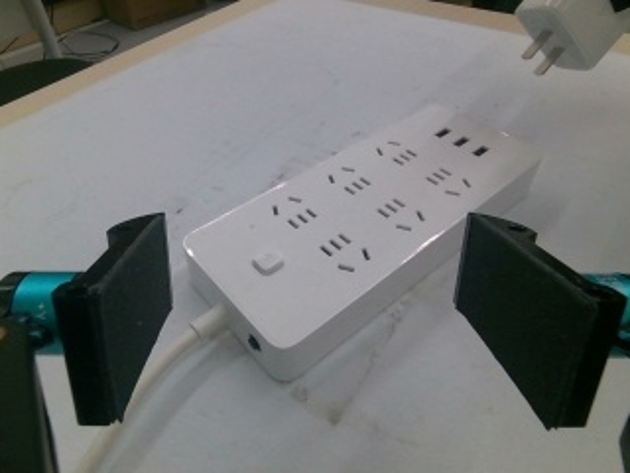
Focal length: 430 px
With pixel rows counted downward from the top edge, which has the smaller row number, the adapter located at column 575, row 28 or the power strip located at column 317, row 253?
the adapter

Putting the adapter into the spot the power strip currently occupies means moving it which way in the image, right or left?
left

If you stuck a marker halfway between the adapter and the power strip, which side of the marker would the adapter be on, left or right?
right

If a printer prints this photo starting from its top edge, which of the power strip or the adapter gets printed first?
the adapter

